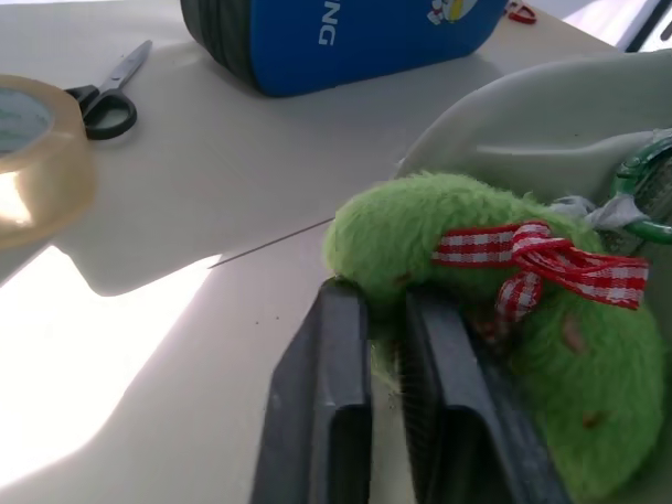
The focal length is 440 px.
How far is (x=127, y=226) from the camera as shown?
254 millimetres

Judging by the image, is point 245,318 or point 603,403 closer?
point 603,403

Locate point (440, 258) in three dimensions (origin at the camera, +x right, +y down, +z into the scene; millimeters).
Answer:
(20, 1, 84)

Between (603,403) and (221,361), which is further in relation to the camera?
(221,361)

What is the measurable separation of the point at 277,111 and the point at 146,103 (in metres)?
0.104

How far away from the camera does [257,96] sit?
37.8 cm

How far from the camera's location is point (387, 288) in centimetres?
8.5

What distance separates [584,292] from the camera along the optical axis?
0.071 meters

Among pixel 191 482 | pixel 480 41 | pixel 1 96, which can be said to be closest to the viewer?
pixel 191 482

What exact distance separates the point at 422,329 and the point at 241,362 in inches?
6.09

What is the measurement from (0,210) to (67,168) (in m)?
0.039

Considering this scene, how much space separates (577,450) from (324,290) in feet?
0.177

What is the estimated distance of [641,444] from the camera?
0.075 m

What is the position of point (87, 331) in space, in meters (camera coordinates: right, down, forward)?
(-0.119, 0.038, 0.206)

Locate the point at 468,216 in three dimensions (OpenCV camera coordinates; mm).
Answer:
(26, -7, 85)

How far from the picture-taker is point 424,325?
7.2cm

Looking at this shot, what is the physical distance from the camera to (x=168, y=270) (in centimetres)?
23.8

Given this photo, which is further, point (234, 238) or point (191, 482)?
point (234, 238)

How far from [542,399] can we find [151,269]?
0.691 feet

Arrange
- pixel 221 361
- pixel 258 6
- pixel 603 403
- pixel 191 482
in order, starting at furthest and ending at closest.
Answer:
pixel 258 6
pixel 221 361
pixel 191 482
pixel 603 403

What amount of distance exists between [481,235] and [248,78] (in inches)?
12.58

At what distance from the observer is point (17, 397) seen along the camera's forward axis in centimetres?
18.0

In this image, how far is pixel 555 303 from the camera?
0.255 feet
